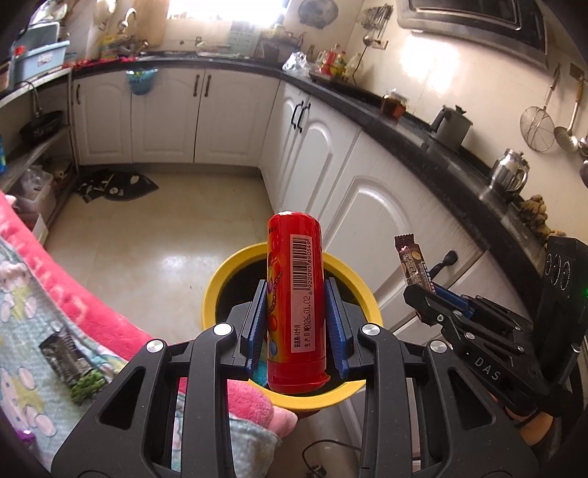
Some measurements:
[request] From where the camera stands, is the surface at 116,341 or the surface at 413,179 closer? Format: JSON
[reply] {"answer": "surface at 116,341"}
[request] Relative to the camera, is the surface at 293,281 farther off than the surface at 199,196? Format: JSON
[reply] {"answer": false}
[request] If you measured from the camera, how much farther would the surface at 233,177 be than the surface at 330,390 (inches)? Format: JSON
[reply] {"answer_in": 46.0}
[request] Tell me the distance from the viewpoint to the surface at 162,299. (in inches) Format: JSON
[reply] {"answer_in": 28.6}
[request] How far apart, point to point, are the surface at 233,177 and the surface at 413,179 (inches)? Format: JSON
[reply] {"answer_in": 49.9}
